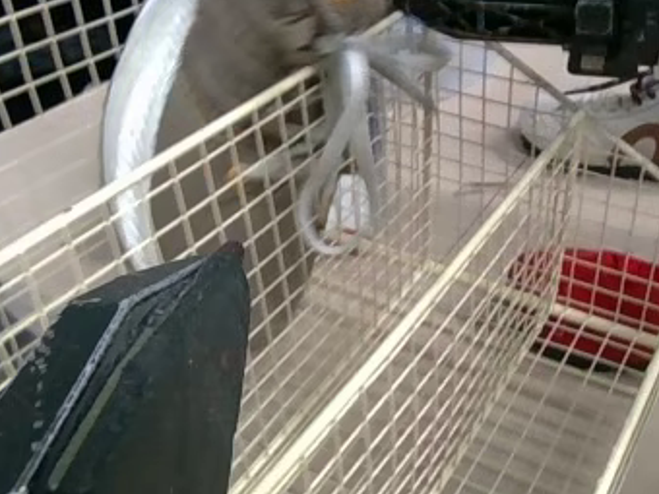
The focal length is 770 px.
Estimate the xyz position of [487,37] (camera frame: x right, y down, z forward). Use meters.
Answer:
(0.060, -0.079, 0.280)

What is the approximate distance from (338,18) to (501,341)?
0.220 metres

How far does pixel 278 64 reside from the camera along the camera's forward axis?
0.741 feet

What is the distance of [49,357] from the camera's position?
70mm

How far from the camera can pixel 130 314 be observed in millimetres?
75

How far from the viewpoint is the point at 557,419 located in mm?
349

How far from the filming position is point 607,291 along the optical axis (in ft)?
1.195

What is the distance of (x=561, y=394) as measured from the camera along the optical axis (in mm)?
363

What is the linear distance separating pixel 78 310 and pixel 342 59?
0.522ft

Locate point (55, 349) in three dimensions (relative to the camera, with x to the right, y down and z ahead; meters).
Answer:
(-0.024, 0.009, 0.071)

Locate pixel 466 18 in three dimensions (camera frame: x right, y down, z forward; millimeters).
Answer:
(51, -85, 275)

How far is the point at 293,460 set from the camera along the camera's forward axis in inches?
6.66

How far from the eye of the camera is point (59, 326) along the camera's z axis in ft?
0.244

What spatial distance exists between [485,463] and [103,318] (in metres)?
0.286

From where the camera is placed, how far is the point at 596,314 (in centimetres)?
37.9
